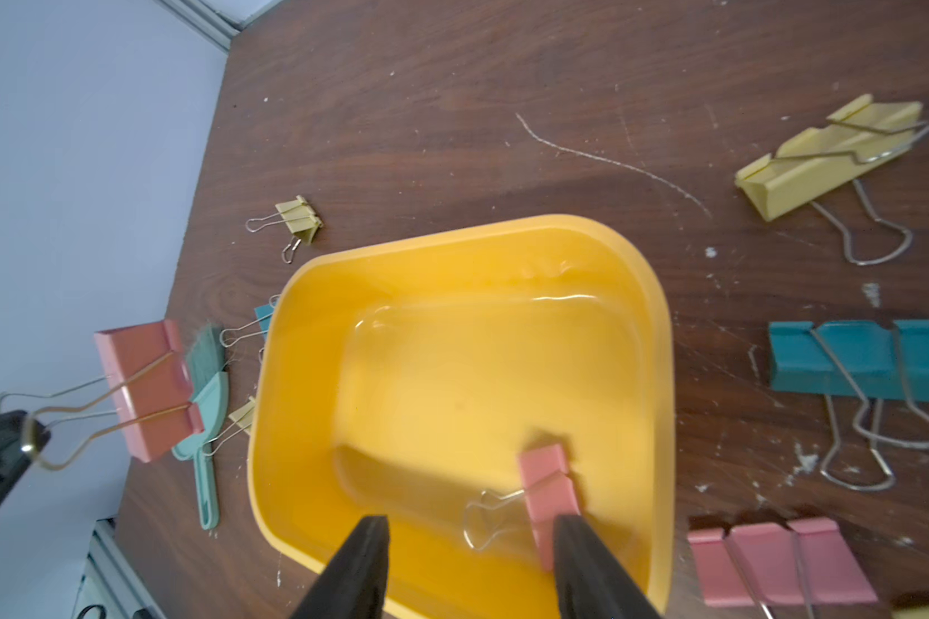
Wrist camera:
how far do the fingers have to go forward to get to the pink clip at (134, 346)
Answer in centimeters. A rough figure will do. Looks like 7 centimeters.
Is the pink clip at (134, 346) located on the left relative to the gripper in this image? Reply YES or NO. YES
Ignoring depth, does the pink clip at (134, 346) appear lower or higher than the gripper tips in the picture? In the picture, the pink clip at (134, 346) appears higher than the gripper tips.
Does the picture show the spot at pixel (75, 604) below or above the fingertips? The spot at pixel (75, 604) appears below the fingertips in the picture.
